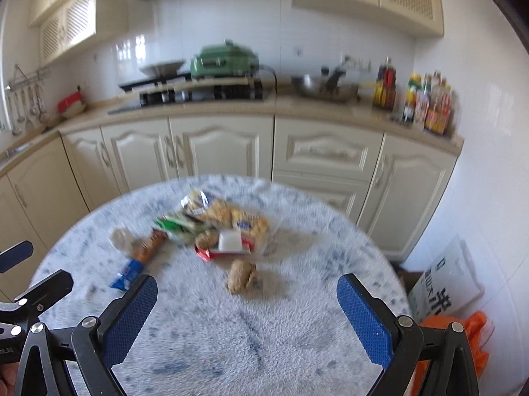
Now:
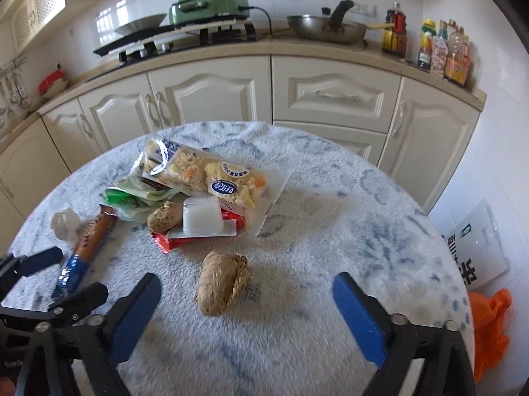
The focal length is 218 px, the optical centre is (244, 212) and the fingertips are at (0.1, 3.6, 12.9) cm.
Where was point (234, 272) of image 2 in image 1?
[249, 270]
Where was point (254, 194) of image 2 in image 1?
[261, 230]
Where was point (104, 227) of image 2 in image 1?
[157, 243]
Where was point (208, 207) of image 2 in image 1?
[234, 236]
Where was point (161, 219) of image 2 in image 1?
[206, 241]
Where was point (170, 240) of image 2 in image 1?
[210, 253]
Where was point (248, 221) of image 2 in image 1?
[256, 246]
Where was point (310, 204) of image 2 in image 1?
[294, 238]
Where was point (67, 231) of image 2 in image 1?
[124, 243]
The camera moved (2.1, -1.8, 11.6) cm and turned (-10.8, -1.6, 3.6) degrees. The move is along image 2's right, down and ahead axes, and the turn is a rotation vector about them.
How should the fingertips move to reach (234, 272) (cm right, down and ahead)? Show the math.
In image 1: (249, 270)
Lens distortion: small
With the camera's turn undone = (249, 270) rotated by (10.8, 1.6, -3.6) degrees = (257, 227)
Parallax in y = 227 - 272 = -45 px
Pixels from centre = 227 - 212 = 15 px
Depth = (focal length * move down - pixels from centre * move ahead) / parallax = (218 * (-1.8) - 15 * 11.6) / (-45) = (-392.4 - 174) / (-45) = -566.4 / (-45) = 12.6 cm
Right of the camera = (x - centre x) * depth / focal length = (234 - 244) * 12.6 / 218 = -0.6 cm
Down from the camera = (y - centre y) * depth / focal length = (272 - 212) * 12.6 / 218 = 3.5 cm
Offset = (right, down, depth) - fingertips = (-0.6, 3.5, 12.6) - (0.1, 3.6, 12.9) = (-0.7, -0.1, -0.3) cm
Would closing now pinch that exact spot? yes
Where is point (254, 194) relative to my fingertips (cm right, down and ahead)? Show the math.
In image 1: (261, 230)
Lens distortion: small
With the camera's turn undone = (261, 230) rotated by (10.8, 1.6, -3.6) degrees = (267, 187)
Parallax in x = 267 - 254 = 13 px
Pixels from centre = 267 - 244 = 23 px
Depth = (focal length * move right - pixels from centre * move ahead) / parallax = (218 * 2.1 - 23 * 11.6) / 13 = (457.8 - 266.8) / 13 = 191 / 13 = 14.7 cm
Right of the camera = (x - centre x) * depth / focal length = (254 - 244) * 14.7 / 218 = 0.7 cm
Down from the camera = (y - centre y) * depth / focal length = (194 - 212) * 14.7 / 218 = -1.2 cm
Offset = (right, down, depth) - fingertips = (0.7, -1.2, 14.7) - (0.1, 3.6, 12.9) = (0.6, -4.8, 1.8) cm
Would closing now pinch that exact spot? no
